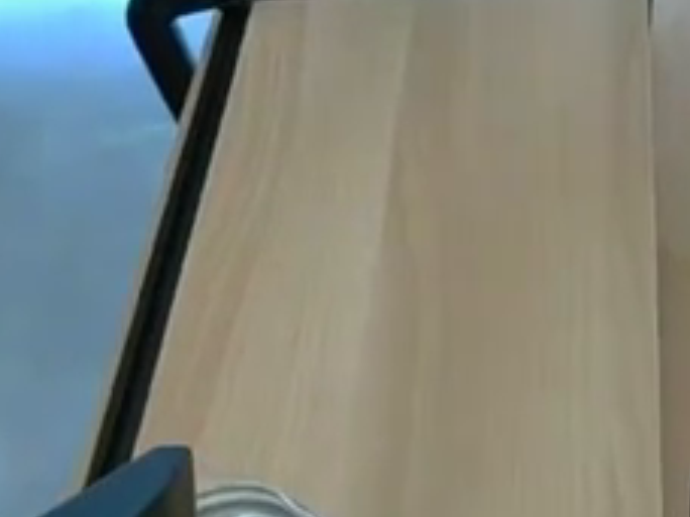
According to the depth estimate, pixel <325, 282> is 0.404 m from the camera.
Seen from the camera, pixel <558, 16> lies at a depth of 0.465 m.
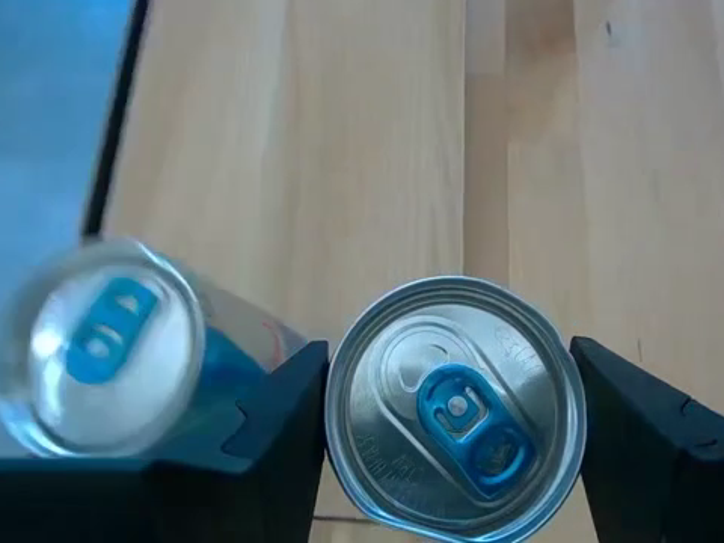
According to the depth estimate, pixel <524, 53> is 0.331 m from the camera.
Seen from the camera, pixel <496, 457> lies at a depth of 0.088 m.
